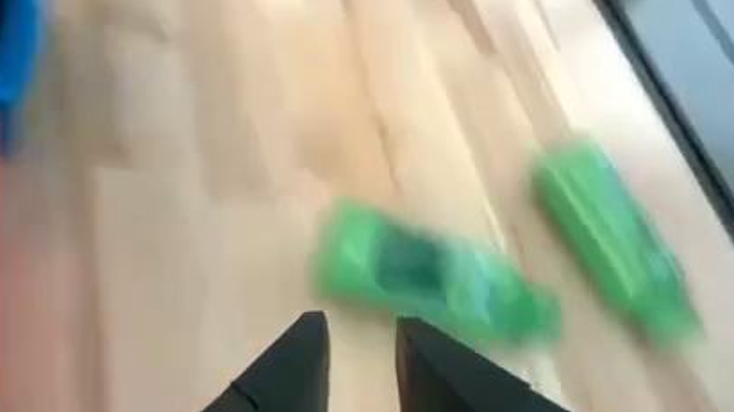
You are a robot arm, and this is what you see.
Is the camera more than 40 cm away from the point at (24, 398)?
no
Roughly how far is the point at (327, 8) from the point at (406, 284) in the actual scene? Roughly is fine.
18 cm
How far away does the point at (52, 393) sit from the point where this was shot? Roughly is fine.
18 cm
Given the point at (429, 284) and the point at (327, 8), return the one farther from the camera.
the point at (327, 8)
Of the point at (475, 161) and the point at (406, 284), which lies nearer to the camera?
the point at (406, 284)
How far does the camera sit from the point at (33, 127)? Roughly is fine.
23 cm
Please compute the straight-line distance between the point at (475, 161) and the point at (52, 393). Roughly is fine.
22 cm
